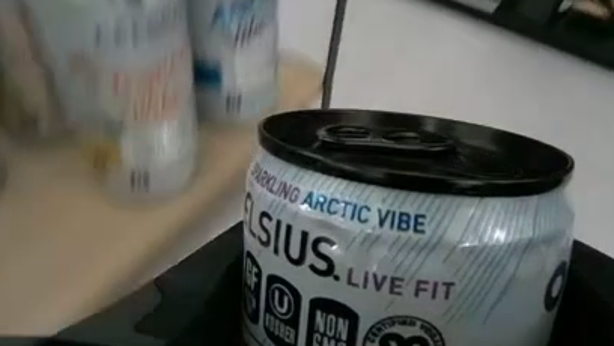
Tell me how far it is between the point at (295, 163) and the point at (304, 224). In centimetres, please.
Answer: 1cm
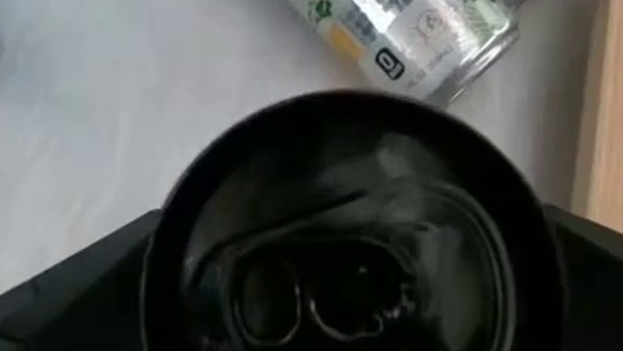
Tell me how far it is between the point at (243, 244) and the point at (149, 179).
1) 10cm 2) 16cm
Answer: 2) 16cm
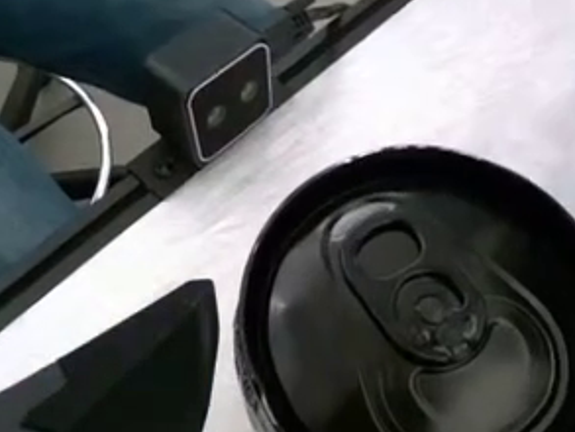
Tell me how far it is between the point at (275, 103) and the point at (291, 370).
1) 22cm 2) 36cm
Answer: 1) 22cm
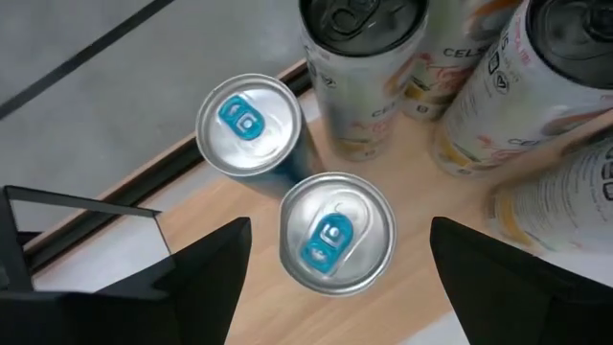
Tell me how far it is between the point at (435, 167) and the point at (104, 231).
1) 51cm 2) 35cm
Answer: 2) 35cm
